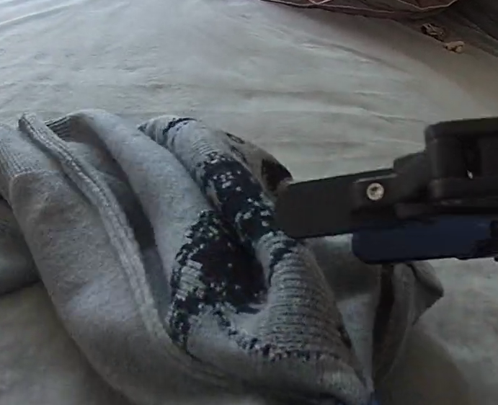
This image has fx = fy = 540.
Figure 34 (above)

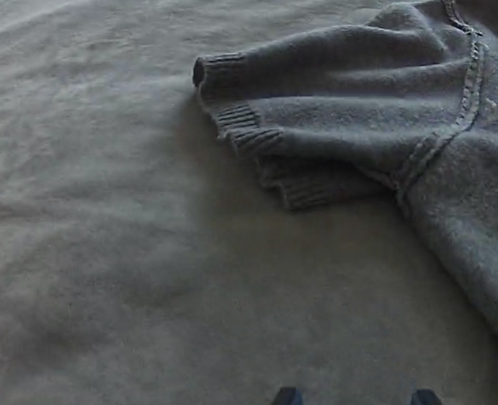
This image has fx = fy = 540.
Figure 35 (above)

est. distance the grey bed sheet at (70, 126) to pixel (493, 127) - 203 mm.
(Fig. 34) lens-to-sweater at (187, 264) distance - 175 mm.
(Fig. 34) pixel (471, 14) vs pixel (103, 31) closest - Pixel (103, 31).
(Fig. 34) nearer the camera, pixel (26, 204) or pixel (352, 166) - Pixel (26, 204).
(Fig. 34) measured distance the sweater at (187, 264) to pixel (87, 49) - 477 mm.
